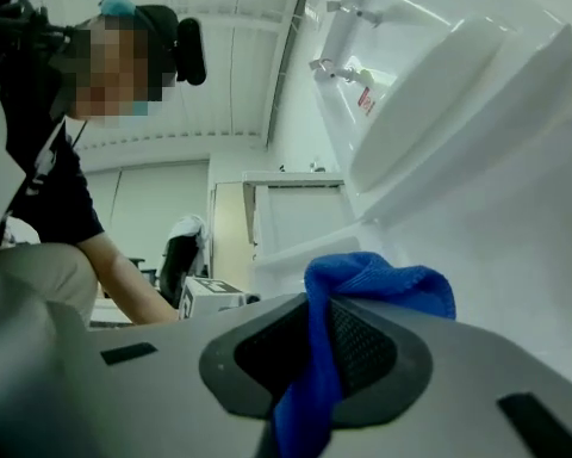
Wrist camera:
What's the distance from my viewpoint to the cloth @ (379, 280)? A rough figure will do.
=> Approximately 4 in
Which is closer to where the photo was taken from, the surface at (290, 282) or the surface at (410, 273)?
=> The surface at (410, 273)
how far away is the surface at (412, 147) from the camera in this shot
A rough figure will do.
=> Approximately 5 in
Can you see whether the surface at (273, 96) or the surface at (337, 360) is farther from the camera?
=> The surface at (273, 96)
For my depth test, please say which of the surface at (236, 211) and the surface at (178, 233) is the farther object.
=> The surface at (236, 211)
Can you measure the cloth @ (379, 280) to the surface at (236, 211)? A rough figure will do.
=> Approximately 90 in
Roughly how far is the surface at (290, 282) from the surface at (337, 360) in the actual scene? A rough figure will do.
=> Approximately 11 in
